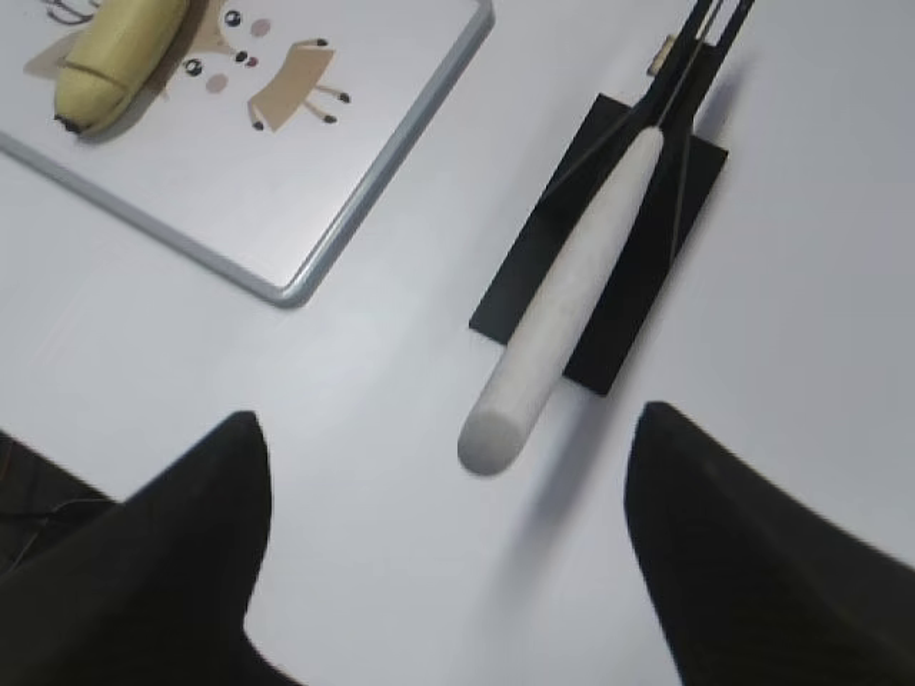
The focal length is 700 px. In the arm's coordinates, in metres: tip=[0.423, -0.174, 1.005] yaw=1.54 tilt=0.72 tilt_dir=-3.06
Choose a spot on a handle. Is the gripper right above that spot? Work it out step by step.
Handle: pixel (501, 422)
Spot straight below the gripper: (494, 499)
Offset right in the picture ≈ 0.006 m
Offset up in the picture ≈ 0.017 m
Picture right, in the arm's axes = (cos(yaw), sin(yaw)) = (cos(1.54), sin(1.54)) = (0.031, 1.000)
Picture up, in the arm's axes = (-sin(yaw), cos(yaw)) = (-1.000, 0.031)
Move = offset right * picture right + offset up * picture up = 0.006 * (0.031, 1.000) + 0.017 * (-1.000, 0.031) = (-0.017, 0.007) m
Goal = tip + move = (0.423, -0.174) + (-0.017, 0.007) = (0.406, -0.167) m
Distance to move = sqrt((-0.017)^2 + 0.007^2) = 0.018 m
Lined up (within 0.02 m)? 0.018 < 0.02, so yes
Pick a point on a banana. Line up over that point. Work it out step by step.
Banana: pixel (112, 57)
Spot straight below the gripper: (494, 499)
Offset right in the picture ≈ -0.188 m
Offset up in the picture ≈ 0.221 m
Picture right, in the arm's axes = (cos(yaw), sin(yaw)) = (cos(1.54), sin(1.54)) = (0.031, 1.000)
Picture up, in the arm's axes = (-sin(yaw), cos(yaw)) = (-1.000, 0.031)
Move = offset right * picture right + offset up * picture up = -0.188 * (0.031, 1.000) + 0.221 * (-1.000, 0.031) = (-0.227, -0.181) m
Goal = tip + move = (0.423, -0.174) + (-0.227, -0.181) = (0.196, -0.355) m
Distance to move = sqrt((-0.227)^2 + (-0.181)^2) = 0.290 m
Lined up before the move (within 0.02 m)? 0.290 >= 0.02, so no
